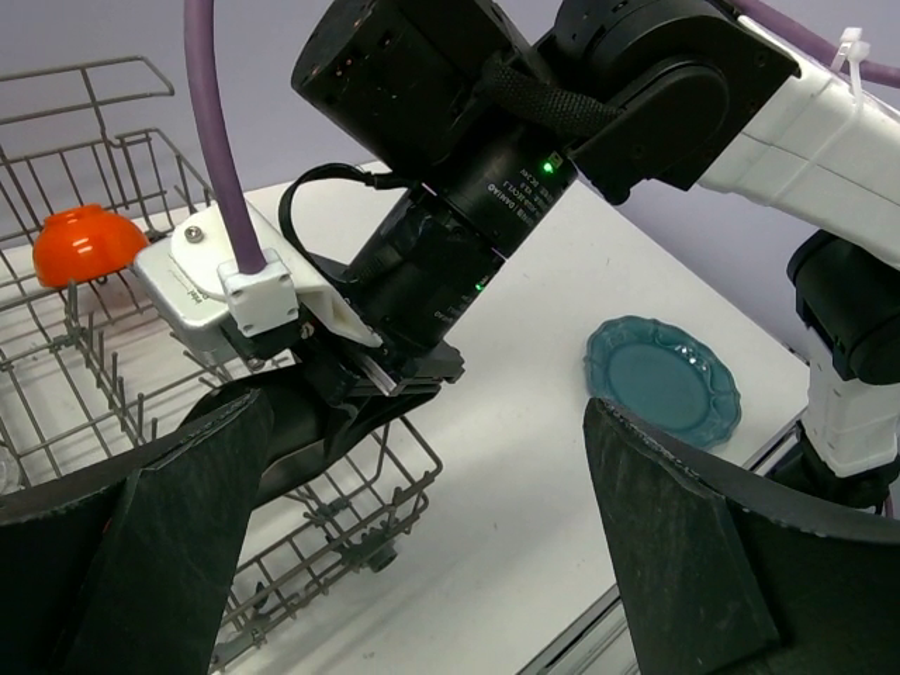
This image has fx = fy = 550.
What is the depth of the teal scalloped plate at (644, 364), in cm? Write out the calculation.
Real span ≈ 20.2 cm
Opposite edges: (590, 339), (739, 415)
Apparent span = √((739 − 590)² + (415 − 339)²) = 167 px
Distance from the camera = focal length × real span ÷ apparent span = 550 × 20.2 ÷ 167 = 66.5 cm
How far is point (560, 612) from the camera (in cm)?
50.6
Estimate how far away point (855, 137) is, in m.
0.226
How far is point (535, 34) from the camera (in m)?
0.925
